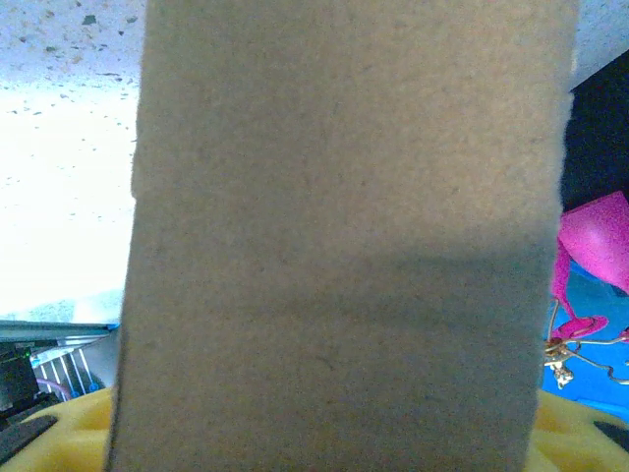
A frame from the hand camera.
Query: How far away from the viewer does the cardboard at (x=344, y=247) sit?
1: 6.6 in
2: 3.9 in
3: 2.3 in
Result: 3
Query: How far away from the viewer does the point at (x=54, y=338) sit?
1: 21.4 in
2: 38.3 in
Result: 1
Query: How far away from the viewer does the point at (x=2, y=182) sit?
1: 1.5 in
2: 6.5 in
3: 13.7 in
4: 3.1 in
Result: 2
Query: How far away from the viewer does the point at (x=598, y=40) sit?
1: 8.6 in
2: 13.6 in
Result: 2
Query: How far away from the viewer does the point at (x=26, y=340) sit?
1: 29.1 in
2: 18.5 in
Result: 2
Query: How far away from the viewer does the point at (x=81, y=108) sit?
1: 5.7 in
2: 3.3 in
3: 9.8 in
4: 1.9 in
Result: 1
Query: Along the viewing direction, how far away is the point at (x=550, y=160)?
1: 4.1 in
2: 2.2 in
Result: 2
